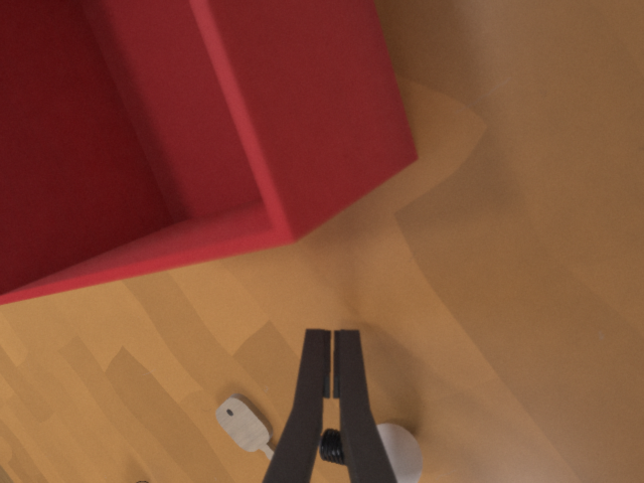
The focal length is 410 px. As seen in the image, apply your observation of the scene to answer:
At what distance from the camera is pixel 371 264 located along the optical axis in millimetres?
137

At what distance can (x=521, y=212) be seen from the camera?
11.0 centimetres

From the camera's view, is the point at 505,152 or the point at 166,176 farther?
the point at 166,176

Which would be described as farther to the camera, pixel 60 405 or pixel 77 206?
pixel 60 405

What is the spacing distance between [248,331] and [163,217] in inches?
2.31

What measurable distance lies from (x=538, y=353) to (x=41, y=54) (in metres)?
0.184

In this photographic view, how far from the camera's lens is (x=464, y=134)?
110 millimetres

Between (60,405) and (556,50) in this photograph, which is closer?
(556,50)

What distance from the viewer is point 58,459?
339 mm

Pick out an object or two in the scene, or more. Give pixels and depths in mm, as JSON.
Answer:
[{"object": "bulb", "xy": [394, 445], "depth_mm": 140}, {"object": "bin", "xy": [169, 140], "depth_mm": 156}, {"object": "key", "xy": [246, 425], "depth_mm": 196}]

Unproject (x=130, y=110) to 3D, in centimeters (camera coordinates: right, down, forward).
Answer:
(-7.4, -5.1, 16.0)

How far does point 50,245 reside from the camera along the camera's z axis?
0.426 ft

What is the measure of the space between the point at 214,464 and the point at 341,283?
151 mm

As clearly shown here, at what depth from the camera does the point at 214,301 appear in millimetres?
180

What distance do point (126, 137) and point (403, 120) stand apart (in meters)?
0.108

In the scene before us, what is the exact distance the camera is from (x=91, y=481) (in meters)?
0.323

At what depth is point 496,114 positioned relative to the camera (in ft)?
0.344

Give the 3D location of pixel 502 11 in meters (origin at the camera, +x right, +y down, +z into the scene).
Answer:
(0.042, -0.054, 0.097)
